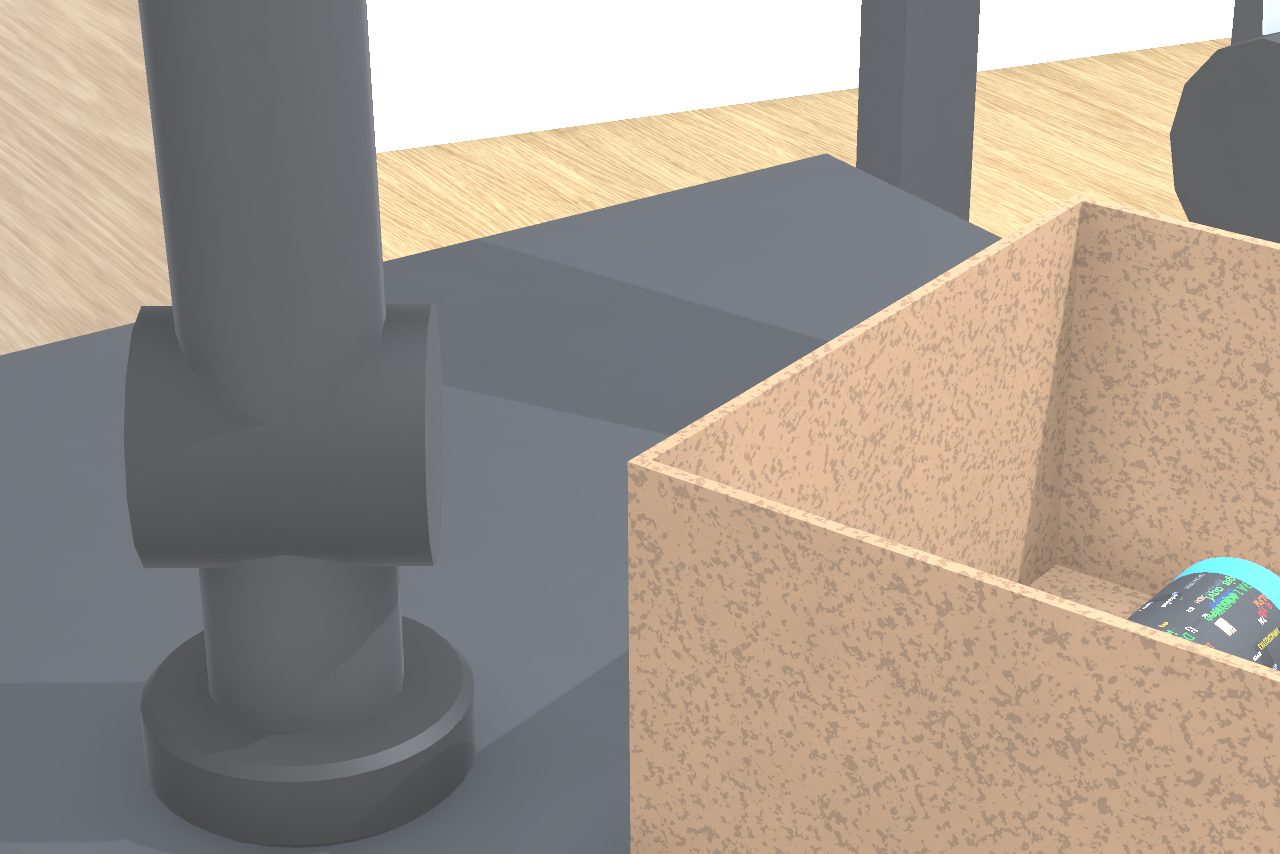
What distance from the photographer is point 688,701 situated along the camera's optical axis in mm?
925

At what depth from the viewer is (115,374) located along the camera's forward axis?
136.9 cm

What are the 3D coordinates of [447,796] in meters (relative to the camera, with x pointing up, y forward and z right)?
(-0.137, 1.023, -0.071)

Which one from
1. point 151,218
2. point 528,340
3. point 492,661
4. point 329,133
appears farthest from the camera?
point 151,218

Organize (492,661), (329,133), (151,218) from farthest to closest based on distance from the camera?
1. (151,218)
2. (492,661)
3. (329,133)

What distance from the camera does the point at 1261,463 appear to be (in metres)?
1.103

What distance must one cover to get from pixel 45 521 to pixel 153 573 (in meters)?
0.074

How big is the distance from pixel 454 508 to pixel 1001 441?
10.43 inches

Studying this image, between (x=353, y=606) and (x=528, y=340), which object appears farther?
(x=528, y=340)

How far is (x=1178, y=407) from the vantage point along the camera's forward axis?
111.7cm

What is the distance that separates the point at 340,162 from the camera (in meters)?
0.905

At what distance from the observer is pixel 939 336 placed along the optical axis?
1.042 m

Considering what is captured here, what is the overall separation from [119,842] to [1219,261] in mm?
476

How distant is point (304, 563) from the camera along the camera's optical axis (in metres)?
0.976

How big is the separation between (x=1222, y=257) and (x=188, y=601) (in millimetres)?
450

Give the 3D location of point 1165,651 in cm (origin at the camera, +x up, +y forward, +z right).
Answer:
(-6.5, 79.7, 15.2)

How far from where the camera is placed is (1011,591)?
824 millimetres

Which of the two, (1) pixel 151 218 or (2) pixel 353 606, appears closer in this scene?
(2) pixel 353 606

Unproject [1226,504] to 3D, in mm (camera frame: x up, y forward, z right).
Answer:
(-31, 1120, 238)

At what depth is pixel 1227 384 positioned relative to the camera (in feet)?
3.606

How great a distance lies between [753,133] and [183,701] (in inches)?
104.85

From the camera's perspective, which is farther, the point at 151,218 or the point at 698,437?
the point at 151,218

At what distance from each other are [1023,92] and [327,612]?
2899 millimetres
